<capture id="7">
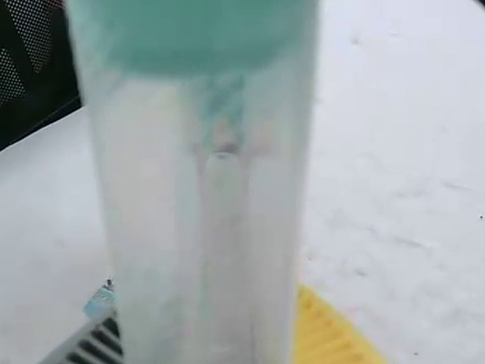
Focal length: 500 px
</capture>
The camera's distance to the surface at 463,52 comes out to 17.2 inches.
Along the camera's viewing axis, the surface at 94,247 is 12.8 inches out.
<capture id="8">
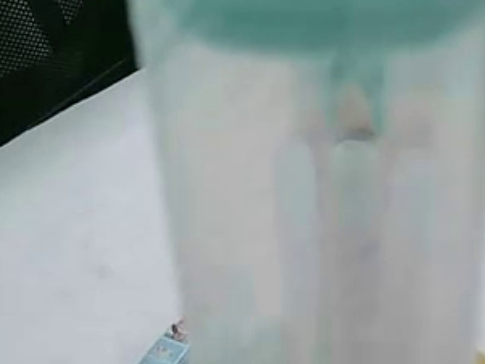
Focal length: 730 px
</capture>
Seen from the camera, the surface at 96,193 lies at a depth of 16.5 inches.
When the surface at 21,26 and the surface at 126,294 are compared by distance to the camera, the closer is the surface at 126,294.
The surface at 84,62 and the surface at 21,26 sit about 2.5 inches from each other.
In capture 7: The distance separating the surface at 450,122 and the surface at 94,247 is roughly 10.4 inches.
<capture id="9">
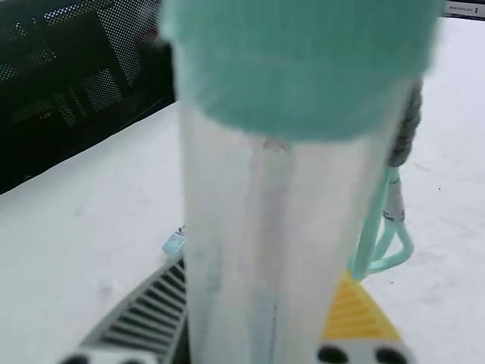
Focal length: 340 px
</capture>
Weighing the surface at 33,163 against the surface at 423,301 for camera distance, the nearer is the surface at 423,301.
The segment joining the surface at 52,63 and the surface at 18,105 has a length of 3.2 inches.
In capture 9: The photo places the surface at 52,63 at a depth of 20.3 inches.
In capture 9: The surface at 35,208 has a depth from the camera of 15.2 inches.
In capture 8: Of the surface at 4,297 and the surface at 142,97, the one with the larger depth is the surface at 142,97.
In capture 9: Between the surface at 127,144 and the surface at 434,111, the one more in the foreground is the surface at 434,111.
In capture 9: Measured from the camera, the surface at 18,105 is 20.3 inches away.
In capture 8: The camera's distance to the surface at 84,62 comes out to 26.5 inches.
